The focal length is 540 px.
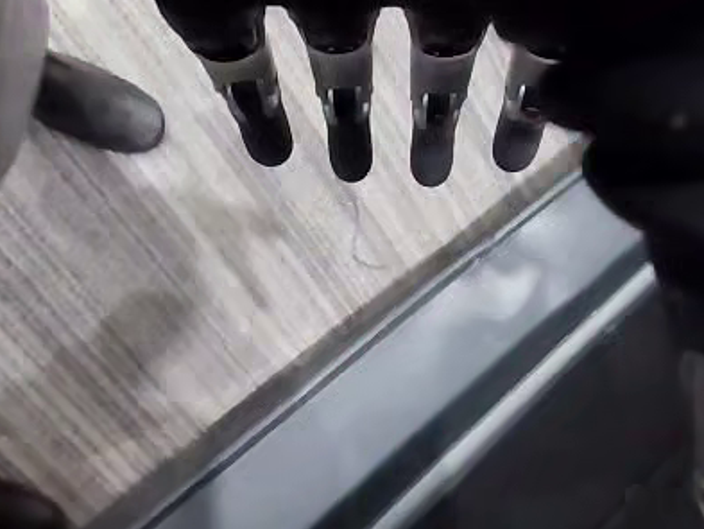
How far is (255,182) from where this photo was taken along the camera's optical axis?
614 mm

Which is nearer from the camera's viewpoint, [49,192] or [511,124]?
[511,124]

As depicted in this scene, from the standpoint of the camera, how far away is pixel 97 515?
22.10 inches

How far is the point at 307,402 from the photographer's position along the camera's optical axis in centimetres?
50.9

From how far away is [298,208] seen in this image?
24.60 inches

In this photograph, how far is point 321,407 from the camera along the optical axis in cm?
51.1

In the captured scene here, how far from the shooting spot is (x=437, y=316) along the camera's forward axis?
53.4cm

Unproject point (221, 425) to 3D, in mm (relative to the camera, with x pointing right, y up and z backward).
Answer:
(-140, -175, -596)

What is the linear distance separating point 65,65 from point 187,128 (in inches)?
4.51

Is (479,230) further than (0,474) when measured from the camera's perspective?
Yes

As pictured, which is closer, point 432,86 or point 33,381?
point 432,86

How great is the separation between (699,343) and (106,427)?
59.8 centimetres

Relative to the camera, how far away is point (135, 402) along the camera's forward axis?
1.893 ft

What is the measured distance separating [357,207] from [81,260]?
0.944ft

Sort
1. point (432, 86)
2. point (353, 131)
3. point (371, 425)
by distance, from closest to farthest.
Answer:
point (432, 86)
point (353, 131)
point (371, 425)

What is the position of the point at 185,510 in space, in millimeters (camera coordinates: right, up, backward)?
(-147, -218, -488)

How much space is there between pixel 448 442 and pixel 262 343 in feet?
0.755

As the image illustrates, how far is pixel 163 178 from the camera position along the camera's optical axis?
1.941 feet

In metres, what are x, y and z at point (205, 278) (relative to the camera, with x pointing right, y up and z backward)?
(-0.154, -0.016, -0.598)

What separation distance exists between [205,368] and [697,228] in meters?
0.580

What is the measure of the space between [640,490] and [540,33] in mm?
658

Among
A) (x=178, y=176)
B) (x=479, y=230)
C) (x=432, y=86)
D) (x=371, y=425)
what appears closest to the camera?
(x=432, y=86)

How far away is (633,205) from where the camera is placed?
68mm
